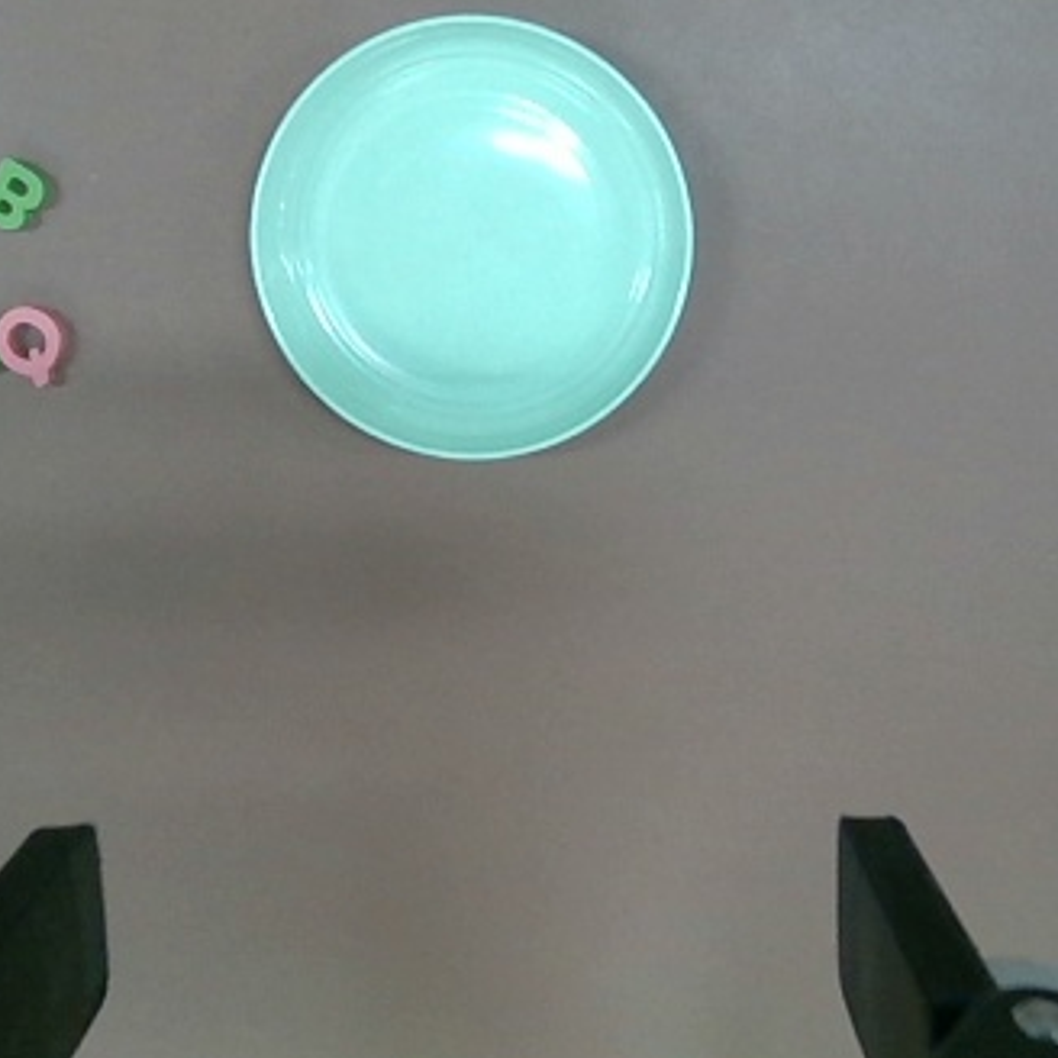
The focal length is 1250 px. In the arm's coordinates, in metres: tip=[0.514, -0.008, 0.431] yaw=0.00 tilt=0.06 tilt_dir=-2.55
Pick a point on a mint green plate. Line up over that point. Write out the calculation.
Mint green plate: at (475, 237)
Where the gripper would land: (564, 381)
Error right in the picture ≈ -0.040 m
Error up in the picture ≈ 0.068 m
Picture right, in the arm's axes = (cos(yaw), sin(yaw)) = (cos(0.00), sin(0.00)) = (1.000, 0.000)
Picture up, in the arm's axes = (-sin(yaw), cos(yaw)) = (0.000, 1.000)
Move = error right × picture right + error up × picture up = -0.040 × (1.000, 0.000) + 0.068 × (0.000, 1.000) = (-0.040, 0.068) m
New position = tip + move = (0.514, -0.008) + (-0.040, 0.068) = (0.474, 0.060) m
Distance to move = √((-0.040)² + 0.068²) = 0.079 m
Lined up to begin with (within 0.02 m)? 0.079 ≥ 0.02, so no
